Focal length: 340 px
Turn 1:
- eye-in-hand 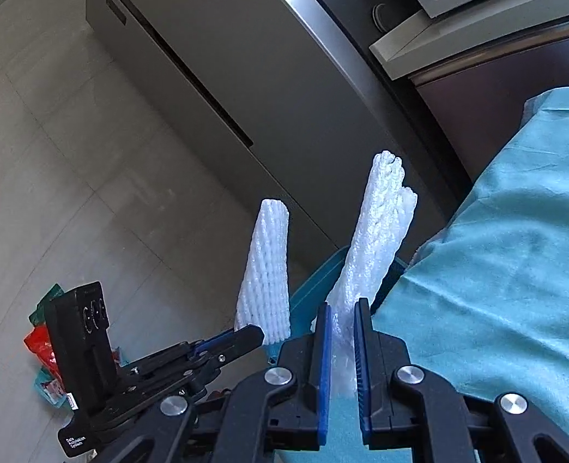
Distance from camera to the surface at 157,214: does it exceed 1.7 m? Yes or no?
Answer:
No
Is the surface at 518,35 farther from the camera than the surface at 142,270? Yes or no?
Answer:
No
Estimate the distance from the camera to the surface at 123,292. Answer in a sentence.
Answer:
That's 1.24 m.
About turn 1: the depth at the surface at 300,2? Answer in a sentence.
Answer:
It's roughly 0.53 m from the lens.
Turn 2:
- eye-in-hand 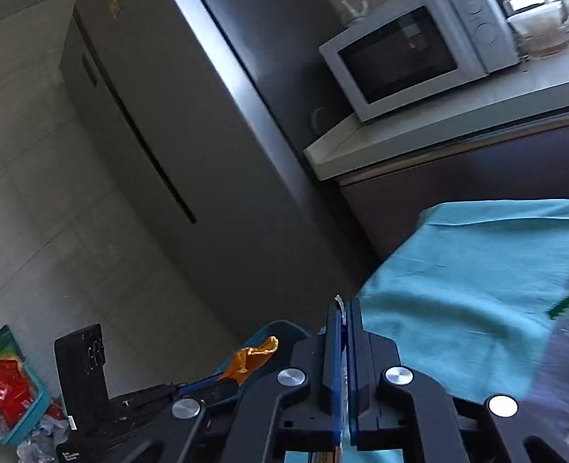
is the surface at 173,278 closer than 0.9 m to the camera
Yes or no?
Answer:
No
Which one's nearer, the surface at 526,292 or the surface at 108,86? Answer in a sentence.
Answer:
The closer one is the surface at 526,292.
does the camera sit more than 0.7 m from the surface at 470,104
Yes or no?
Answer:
No
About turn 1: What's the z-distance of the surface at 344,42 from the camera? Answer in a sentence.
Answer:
Its depth is about 0.57 m.
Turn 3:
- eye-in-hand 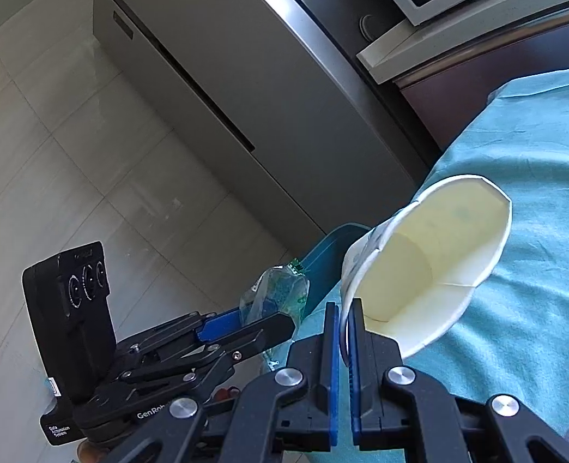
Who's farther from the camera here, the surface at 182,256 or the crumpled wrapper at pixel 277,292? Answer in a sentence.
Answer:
That's the surface at 182,256.
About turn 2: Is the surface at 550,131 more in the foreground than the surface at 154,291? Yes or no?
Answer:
Yes
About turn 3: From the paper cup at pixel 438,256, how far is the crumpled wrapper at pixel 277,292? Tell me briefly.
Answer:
Somewhere around 0.10 m.
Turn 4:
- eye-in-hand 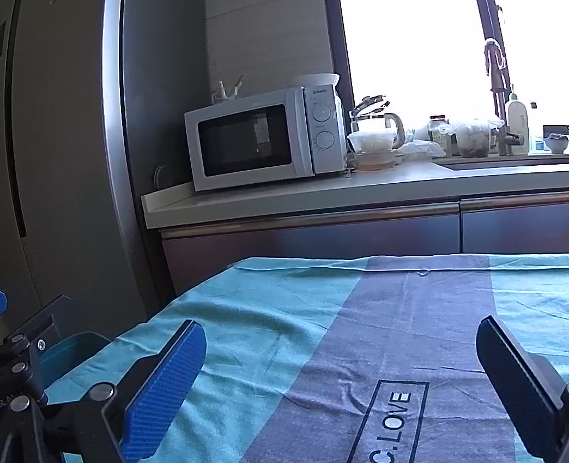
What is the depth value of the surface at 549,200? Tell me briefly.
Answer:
Looks like 0.57 m.
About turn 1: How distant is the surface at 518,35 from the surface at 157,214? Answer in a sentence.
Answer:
My estimate is 1.33 m.
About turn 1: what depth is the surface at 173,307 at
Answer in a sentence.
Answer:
It's 1.34 m away.
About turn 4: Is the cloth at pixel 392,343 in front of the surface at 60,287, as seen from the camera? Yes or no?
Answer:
Yes
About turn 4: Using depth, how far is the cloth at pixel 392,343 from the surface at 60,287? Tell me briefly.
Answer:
About 1.01 m, straight-line.
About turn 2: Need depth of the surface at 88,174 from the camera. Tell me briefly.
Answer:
Around 1.31 m.
